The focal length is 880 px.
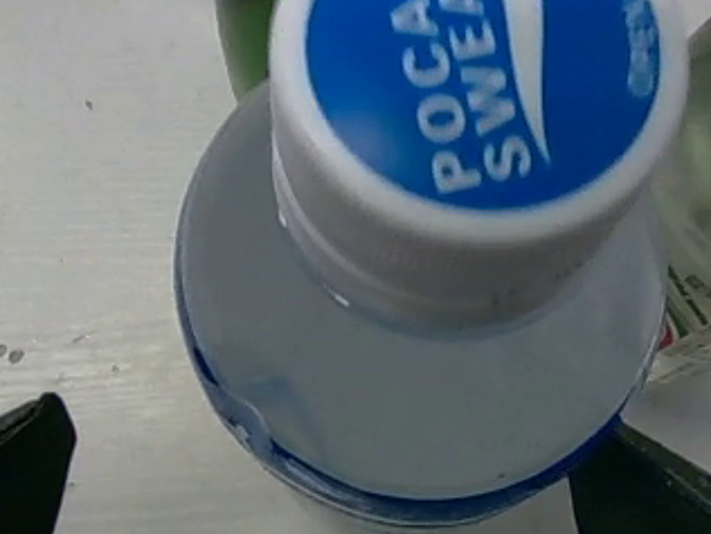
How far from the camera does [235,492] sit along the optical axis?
0.827 ft

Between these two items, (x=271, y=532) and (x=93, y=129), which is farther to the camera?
(x=93, y=129)

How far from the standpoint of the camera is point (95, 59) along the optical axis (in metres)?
0.293

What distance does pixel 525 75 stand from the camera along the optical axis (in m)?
0.061

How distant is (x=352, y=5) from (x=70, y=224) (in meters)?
0.231

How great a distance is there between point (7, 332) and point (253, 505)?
0.091 m

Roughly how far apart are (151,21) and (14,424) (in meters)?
0.199

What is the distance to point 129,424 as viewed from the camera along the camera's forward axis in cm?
25.7

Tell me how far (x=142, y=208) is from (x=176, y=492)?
0.291ft

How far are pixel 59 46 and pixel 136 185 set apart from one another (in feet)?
0.187

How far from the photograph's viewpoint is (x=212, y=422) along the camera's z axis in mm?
258

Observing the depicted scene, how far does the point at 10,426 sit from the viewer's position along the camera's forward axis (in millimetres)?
128

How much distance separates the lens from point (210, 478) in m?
0.253

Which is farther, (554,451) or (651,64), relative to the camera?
(554,451)

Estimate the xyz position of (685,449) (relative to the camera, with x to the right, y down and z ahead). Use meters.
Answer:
(0.098, 0.054, 0.258)

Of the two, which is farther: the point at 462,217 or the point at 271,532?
the point at 271,532

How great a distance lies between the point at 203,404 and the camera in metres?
0.260

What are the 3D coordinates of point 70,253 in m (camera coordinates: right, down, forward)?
(-0.088, -0.004, 0.273)

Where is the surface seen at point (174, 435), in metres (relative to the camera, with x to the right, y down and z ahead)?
(-0.053, 0.050, 0.257)

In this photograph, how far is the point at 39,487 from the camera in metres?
0.135

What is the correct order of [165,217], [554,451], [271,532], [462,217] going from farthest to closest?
[165,217] > [271,532] > [554,451] > [462,217]

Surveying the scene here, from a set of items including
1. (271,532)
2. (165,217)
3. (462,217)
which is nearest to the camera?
(462,217)
